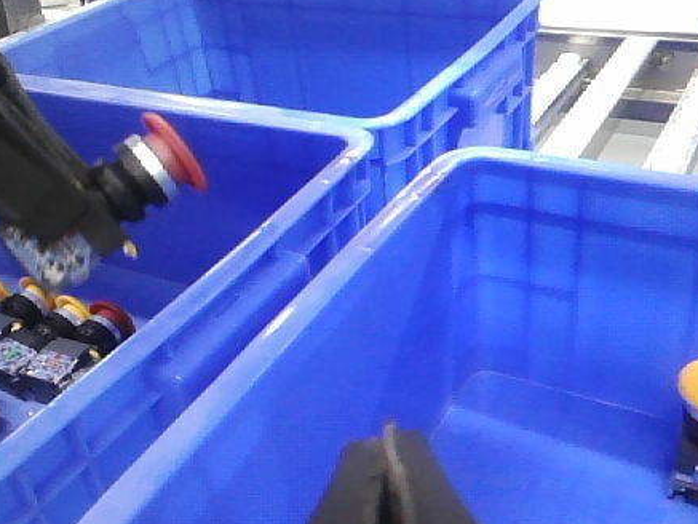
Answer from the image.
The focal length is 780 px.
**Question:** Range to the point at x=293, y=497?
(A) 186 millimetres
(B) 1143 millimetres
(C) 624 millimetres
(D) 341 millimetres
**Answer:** D

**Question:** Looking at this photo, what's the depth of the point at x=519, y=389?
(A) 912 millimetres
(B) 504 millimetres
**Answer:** B

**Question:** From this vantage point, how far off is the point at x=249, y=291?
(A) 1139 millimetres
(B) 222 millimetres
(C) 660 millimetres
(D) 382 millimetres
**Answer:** D

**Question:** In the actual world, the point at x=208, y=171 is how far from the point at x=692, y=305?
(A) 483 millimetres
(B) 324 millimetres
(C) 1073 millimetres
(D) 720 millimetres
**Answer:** B

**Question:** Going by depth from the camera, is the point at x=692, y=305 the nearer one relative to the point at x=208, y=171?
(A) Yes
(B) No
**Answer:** A

